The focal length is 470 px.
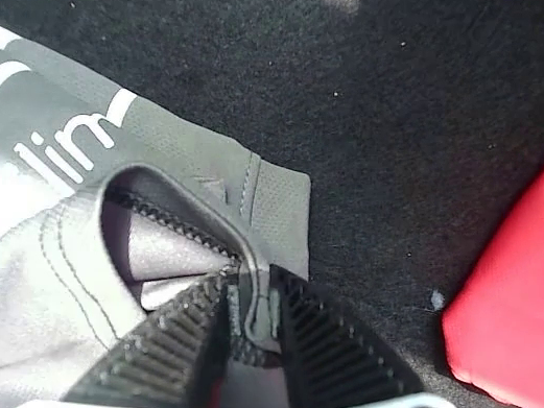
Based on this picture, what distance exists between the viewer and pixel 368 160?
177 millimetres

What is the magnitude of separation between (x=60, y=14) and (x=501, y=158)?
6.51 inches

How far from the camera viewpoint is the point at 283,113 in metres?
0.17

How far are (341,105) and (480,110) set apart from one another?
5.0cm

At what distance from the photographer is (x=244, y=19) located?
16.1 cm

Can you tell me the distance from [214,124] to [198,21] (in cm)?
3.6

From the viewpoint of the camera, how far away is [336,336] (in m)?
0.10

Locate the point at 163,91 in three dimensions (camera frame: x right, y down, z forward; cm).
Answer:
(-3.9, -4.0, 16.9)

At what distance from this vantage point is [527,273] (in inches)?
6.70

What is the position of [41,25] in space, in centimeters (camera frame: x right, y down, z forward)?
(-7.9, -6.2, 16.3)

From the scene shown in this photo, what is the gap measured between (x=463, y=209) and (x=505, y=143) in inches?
1.13

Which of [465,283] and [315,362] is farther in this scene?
[465,283]

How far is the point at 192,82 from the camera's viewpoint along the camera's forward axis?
0.17 metres

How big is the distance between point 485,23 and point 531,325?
4.24 inches

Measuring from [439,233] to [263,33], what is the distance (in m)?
0.10

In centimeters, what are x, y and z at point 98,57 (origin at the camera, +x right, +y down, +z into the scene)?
(-6.1, -5.1, 16.6)

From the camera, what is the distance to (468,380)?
7.12 inches

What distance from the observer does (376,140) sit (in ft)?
0.57

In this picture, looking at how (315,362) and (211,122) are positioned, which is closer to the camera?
(315,362)

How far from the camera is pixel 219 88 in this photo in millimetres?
169

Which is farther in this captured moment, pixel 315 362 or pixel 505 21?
pixel 505 21
